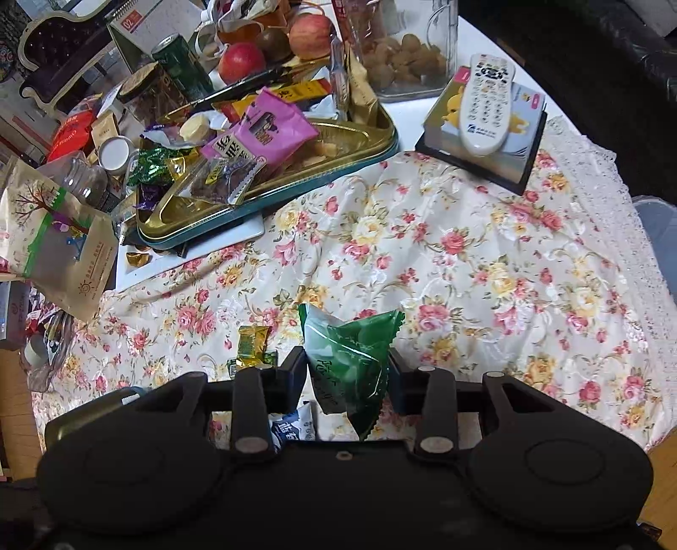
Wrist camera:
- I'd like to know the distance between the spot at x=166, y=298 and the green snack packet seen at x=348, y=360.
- approximately 29.3 centimetres
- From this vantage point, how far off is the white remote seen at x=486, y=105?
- approximately 25.1 centimetres
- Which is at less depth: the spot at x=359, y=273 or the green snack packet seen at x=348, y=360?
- the green snack packet seen at x=348, y=360
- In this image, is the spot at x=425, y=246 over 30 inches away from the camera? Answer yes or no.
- no
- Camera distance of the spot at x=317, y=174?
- approximately 29.5 centimetres
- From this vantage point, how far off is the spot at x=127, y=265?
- approximately 34.3 centimetres
